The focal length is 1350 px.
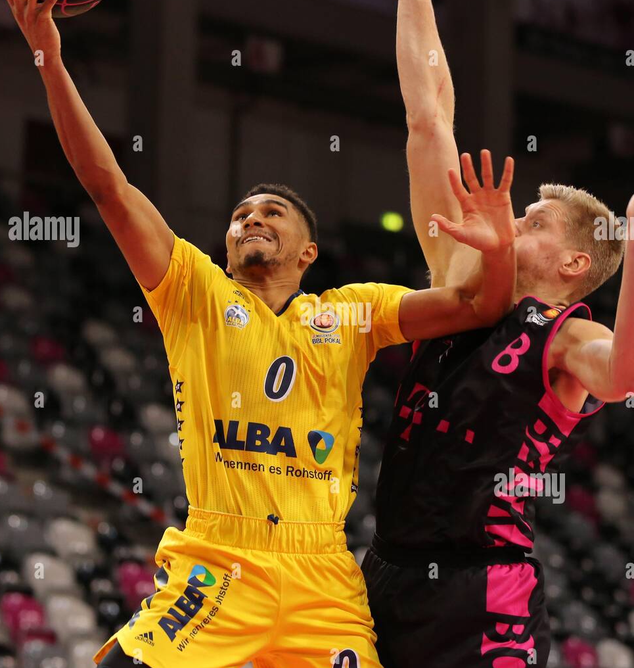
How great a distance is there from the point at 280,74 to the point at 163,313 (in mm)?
14068

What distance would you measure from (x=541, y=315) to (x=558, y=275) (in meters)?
0.27

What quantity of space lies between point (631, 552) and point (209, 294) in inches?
396

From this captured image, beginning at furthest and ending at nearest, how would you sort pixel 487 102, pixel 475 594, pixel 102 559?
pixel 487 102 > pixel 102 559 > pixel 475 594

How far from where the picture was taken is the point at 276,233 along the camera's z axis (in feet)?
13.8

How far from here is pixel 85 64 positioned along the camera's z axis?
16.4 m

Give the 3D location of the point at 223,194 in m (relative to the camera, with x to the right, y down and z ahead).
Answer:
(-1.22, -1.81, 17.63)

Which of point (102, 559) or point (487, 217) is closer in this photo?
point (487, 217)

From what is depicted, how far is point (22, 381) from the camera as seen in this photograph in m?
11.7

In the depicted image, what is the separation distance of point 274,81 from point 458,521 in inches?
565

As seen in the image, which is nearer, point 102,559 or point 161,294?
point 161,294

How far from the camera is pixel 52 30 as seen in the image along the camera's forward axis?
3.77 meters

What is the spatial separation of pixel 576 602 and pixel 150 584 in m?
4.21

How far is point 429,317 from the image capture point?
4110 mm

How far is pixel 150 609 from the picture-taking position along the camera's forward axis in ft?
12.4

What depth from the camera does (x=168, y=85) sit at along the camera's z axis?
45.6 feet

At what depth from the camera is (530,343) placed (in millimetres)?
3992

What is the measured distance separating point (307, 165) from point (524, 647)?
15.0 m

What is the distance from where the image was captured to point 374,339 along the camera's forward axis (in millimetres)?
4213

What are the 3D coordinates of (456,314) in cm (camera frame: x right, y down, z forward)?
(42, -6, 407)

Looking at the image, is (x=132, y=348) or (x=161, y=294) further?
(x=132, y=348)

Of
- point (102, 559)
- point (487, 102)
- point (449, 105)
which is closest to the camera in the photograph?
point (449, 105)

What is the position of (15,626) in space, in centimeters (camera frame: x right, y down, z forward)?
(-198, 192, 887)
